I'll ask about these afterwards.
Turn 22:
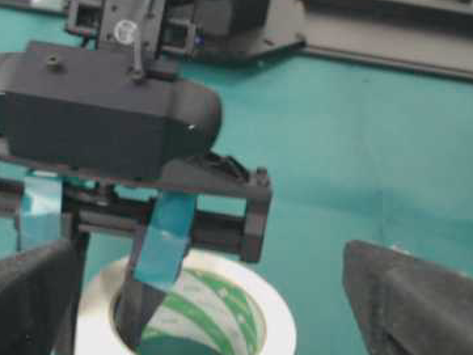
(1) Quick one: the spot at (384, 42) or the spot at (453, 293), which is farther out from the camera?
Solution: The spot at (384, 42)
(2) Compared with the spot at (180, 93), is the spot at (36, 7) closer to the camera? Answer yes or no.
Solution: No
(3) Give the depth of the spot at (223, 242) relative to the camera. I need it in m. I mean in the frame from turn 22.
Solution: ~0.364 m
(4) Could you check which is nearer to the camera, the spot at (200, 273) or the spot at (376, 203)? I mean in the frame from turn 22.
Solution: The spot at (200, 273)
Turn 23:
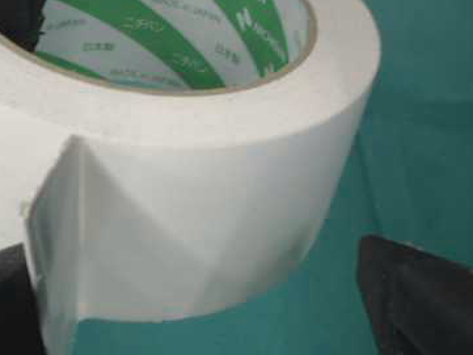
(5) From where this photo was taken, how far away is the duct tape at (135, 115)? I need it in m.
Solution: ~0.137 m
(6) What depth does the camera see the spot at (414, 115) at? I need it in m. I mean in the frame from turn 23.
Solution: ~0.474 m
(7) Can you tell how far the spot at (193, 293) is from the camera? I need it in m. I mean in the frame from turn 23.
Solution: ~0.156 m
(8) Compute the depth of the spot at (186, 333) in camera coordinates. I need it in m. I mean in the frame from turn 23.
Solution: ~0.355 m
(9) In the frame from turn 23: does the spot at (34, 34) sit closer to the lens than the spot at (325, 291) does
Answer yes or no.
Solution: Yes
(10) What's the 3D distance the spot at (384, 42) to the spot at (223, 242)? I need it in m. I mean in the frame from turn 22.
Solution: ~0.569 m
